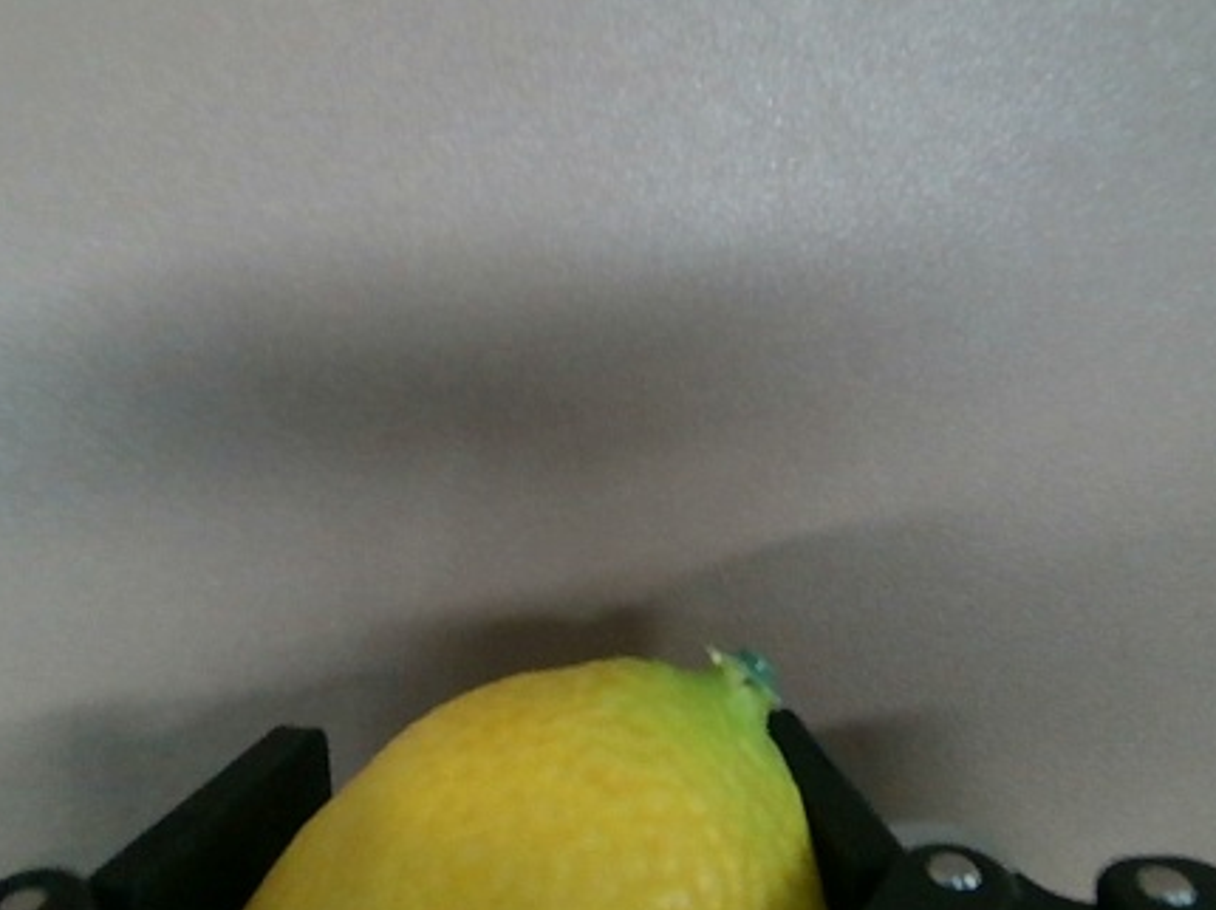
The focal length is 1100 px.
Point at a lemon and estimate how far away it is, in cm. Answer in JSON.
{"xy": [581, 843], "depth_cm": 10.2}
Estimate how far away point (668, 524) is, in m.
0.157
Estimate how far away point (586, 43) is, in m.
0.153
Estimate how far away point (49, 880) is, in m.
0.107
